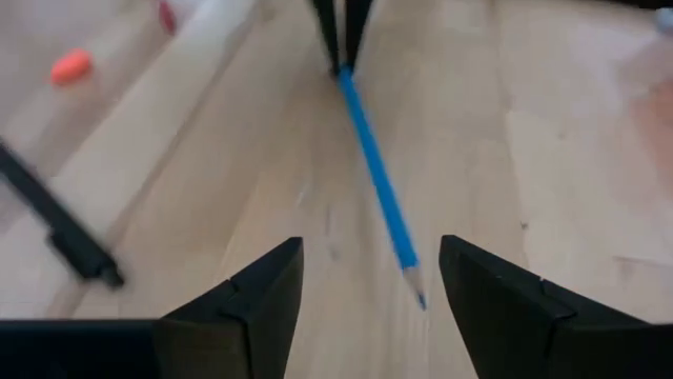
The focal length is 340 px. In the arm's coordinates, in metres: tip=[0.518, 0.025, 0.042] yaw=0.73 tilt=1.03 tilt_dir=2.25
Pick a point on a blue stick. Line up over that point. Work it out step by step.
Blue stick: pixel (410, 272)
Spot straight below the gripper: (354, 301)
Gap right in the picture: about 0.024 m
Gap up in the picture: about 0.010 m
Picture right, in the arm's axes = (cos(yaw), sin(yaw)) = (cos(0.73), sin(0.73)) = (0.745, 0.667)
Picture up, in the arm's axes = (-sin(yaw), cos(yaw)) = (-0.667, 0.745)
Move = gap right * picture right + gap up * picture up = 0.024 * (0.745, 0.667) + 0.010 * (-0.667, 0.745) = (0.011, 0.023) m
New position = tip + move = (0.518, 0.025) + (0.011, 0.023) = (0.529, 0.048) m
Distance to move = sqrt(0.011^2 + 0.023^2) = 0.025 m
Lined up already (within 0.02 m)? 0.025 >= 0.02, so no
